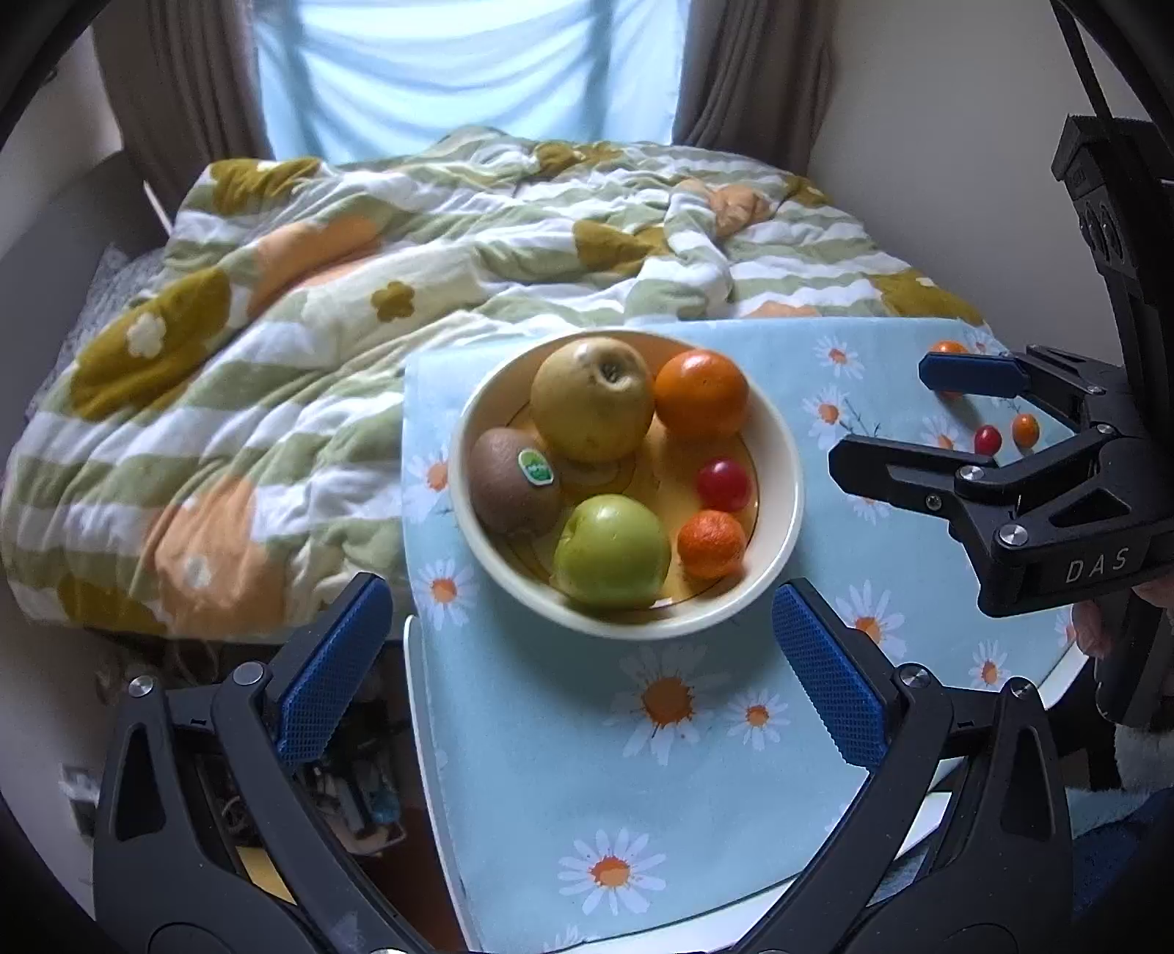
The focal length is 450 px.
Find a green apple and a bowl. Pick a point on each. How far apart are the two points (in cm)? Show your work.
Green apple: pixel (613, 551), depth ≈ 19.0 cm
Bowl: pixel (658, 475), depth ≈ 26.8 cm
Gap in the image plane ≈ 4.3 cm
Depth gap = 26.8 − 19.0 = 7.8 cm
Total distance = √(gap in the image plane² + depth gap²) = √(4.3² + 7.8²) = 8.9 cm
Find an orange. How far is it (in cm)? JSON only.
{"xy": [703, 392], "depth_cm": 24.6}
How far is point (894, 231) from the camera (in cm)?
90.8
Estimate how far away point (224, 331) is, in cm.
52.3
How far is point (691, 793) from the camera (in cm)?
17.3
